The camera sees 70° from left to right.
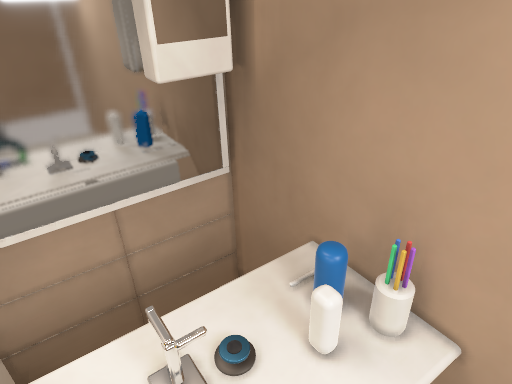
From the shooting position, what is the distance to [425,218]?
40.59 inches

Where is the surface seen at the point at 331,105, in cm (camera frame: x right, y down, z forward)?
(24.6, -28.2, 119.3)

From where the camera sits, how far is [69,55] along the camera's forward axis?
1.256m

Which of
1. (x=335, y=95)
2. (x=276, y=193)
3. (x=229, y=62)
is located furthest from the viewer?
(x=276, y=193)

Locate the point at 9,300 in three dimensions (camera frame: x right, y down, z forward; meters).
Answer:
(-1.028, 0.453, 1.527)

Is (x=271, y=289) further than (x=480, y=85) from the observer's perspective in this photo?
Yes

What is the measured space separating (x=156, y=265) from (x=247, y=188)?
2.040 ft

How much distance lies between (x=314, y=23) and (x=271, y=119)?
0.435 m

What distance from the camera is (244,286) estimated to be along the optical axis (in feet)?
4.275

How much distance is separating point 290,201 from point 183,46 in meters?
0.737

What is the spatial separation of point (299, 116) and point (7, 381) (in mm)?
1539

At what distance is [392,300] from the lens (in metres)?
1.031

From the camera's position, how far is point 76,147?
139.1 centimetres

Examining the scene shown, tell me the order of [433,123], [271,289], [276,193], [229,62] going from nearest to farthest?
[433,123] → [271,289] → [229,62] → [276,193]

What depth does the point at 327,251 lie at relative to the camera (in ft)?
3.643

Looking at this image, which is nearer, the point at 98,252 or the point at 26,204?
the point at 26,204

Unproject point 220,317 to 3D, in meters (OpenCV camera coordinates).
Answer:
(-0.115, 0.407, 1.187)

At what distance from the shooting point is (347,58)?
1.080 meters

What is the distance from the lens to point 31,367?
5.628ft

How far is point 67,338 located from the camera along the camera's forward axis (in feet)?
5.793

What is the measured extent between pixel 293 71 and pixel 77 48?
751mm

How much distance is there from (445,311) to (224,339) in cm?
65.2

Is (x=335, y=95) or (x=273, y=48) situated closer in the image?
(x=335, y=95)
